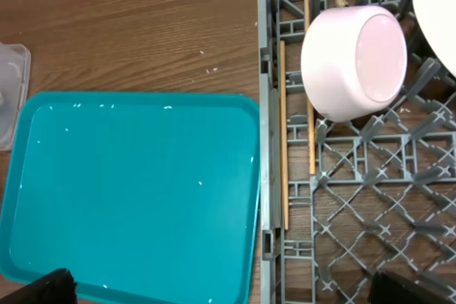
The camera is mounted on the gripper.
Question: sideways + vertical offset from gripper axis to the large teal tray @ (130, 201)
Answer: 137 mm left / 157 mm down

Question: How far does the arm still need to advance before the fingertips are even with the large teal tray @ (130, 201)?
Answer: 325 mm

